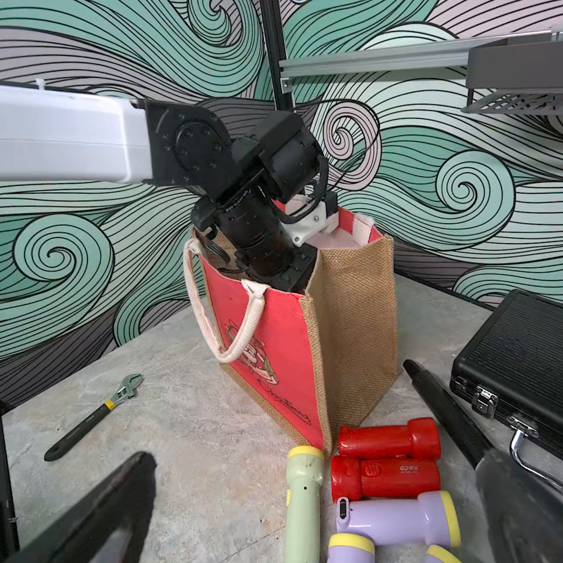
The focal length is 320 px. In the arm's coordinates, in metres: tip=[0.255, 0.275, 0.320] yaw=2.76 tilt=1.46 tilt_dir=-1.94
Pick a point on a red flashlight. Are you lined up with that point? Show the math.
Red flashlight: at (386, 479)
Where the gripper would land if lowered vertically: below the picture
Error right in the picture ≈ 0.058 m
Error up in the picture ≈ 0.146 m
Picture right, in the arm's axes = (cos(yaw), sin(yaw)) = (cos(2.76), sin(2.76)) = (-0.928, 0.372)
Picture up, in the arm's axes = (-sin(yaw), cos(yaw)) = (-0.372, -0.928)
Move = error right × picture right + error up × picture up = 0.058 × (-0.928, 0.372) + 0.146 × (-0.372, -0.928) = (-0.108, -0.114) m
Goal = tip + move = (0.255, 0.275) + (-0.108, -0.114) = (0.147, 0.161) m
Distance to move = √((-0.108)² + (-0.114)²) = 0.157 m
Lined up (within 0.02 m)? 0.157 ≥ 0.02, so no
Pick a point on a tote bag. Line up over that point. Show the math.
Tote bag: at (354, 320)
Where the gripper would land if lowered vertically: below the picture
Error right in the picture ≈ 0.039 m
Error up in the picture ≈ 0.274 m
Picture right, in the arm's axes = (cos(yaw), sin(yaw)) = (cos(2.76), sin(2.76)) = (-0.928, 0.372)
Picture up, in the arm's axes = (-sin(yaw), cos(yaw)) = (-0.372, -0.928)
Move = error right × picture right + error up × picture up = 0.039 × (-0.928, 0.372) + 0.274 × (-0.372, -0.928) = (-0.138, -0.240) m
Goal = tip + move = (0.255, 0.275) + (-0.138, -0.240) = (0.117, 0.035) m
Distance to move = √((-0.138)² + (-0.240)²) = 0.277 m
Lined up already (within 0.02 m)? 0.277 ≥ 0.02, so no
